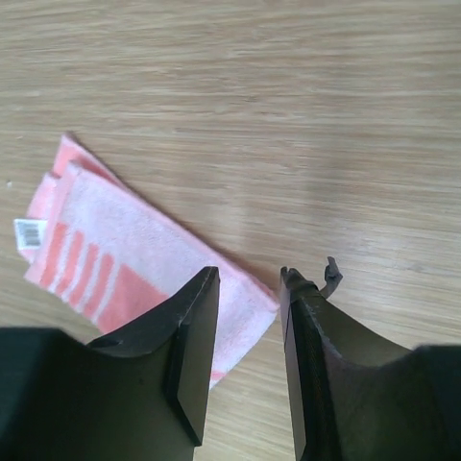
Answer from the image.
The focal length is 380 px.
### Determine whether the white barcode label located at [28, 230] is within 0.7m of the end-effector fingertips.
yes

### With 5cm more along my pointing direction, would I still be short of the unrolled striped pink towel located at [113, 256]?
yes

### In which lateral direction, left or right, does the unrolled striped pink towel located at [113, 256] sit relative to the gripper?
left

